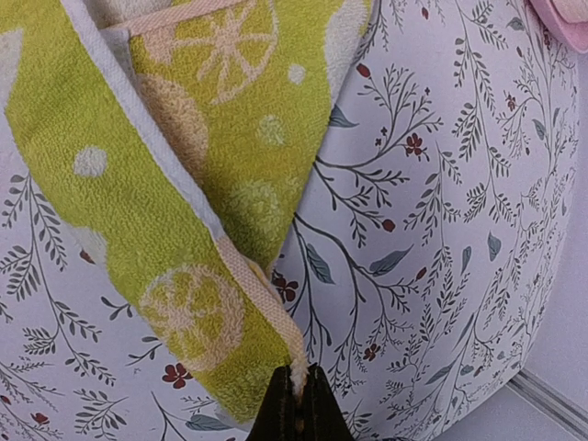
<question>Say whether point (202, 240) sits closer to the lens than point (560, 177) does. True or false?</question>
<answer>true</answer>
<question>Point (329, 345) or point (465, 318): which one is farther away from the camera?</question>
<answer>point (465, 318)</answer>
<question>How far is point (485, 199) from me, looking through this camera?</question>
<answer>202 millimeters</answer>
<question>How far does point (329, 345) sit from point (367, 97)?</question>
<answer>143 millimeters</answer>
